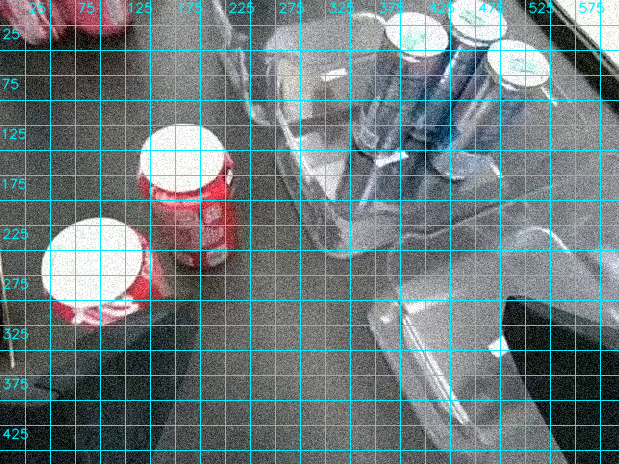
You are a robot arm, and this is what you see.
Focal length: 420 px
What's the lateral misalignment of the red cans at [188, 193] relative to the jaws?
Left 3.6 inches
